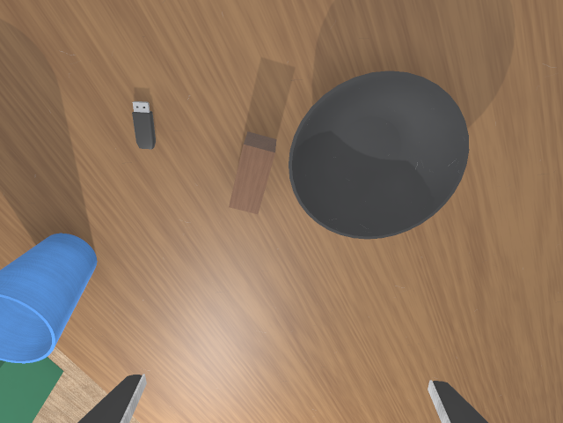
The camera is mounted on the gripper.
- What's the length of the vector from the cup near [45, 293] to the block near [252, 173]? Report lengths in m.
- They're about 0.221 metres apart.
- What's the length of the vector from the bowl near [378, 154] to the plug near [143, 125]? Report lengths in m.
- They're about 0.227 metres apart.
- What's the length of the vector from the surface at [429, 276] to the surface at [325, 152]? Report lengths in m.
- They're about 0.207 metres apart.
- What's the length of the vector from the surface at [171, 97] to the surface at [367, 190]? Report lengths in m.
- They're about 0.211 metres apart.
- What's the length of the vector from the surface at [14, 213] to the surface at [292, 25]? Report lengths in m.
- They're about 0.357 metres apart.
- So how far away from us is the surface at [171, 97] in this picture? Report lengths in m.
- Estimated at 0.336 metres.
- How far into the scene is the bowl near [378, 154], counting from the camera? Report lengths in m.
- About 0.355 metres from the camera.
